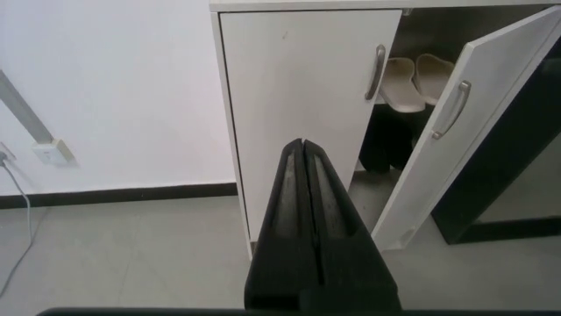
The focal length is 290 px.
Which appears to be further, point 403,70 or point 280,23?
point 403,70

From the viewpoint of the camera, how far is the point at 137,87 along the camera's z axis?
752 mm

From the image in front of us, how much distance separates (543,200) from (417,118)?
1.619 ft

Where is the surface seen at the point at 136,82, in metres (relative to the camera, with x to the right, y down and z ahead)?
(-0.368, -0.204, 0.744)

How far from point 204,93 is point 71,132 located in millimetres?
424

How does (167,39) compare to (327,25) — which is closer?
(327,25)

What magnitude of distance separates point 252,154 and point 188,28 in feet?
1.128

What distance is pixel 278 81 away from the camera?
0.443 m

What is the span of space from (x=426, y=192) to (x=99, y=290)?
3.189 feet

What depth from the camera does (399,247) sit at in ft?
3.212

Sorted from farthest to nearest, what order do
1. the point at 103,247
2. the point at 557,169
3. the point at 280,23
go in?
the point at 103,247
the point at 557,169
the point at 280,23

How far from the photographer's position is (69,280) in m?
0.896

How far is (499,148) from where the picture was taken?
29.28 inches

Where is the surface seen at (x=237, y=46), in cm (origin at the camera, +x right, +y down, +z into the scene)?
(-5.5, -15.8, 39.3)

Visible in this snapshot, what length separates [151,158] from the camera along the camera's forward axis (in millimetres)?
939

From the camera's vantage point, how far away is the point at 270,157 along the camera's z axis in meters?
0.569

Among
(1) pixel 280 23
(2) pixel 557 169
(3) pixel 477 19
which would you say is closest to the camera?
(1) pixel 280 23

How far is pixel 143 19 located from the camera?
63.9 cm

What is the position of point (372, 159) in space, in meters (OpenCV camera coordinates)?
(0.249, -0.006, 0.757)

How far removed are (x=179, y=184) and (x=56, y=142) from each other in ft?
1.253

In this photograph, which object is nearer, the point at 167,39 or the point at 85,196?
the point at 167,39

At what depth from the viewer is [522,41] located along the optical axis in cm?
40.5

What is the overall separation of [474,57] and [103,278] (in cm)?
108.3
